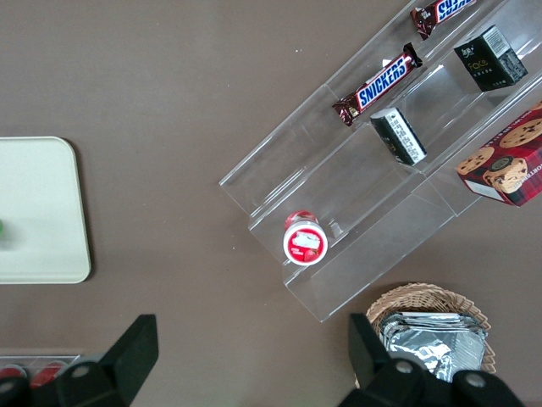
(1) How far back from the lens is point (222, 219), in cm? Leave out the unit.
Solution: 57.9
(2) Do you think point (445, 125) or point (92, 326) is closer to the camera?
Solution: point (445, 125)
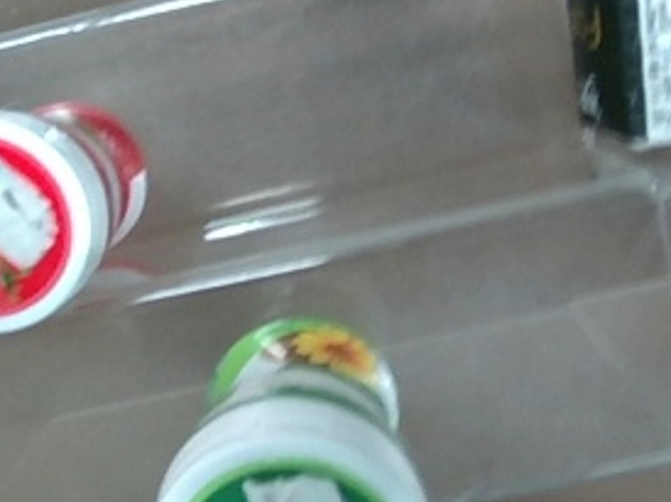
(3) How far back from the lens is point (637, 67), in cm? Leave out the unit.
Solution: 24.9
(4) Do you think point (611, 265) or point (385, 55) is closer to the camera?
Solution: point (611, 265)
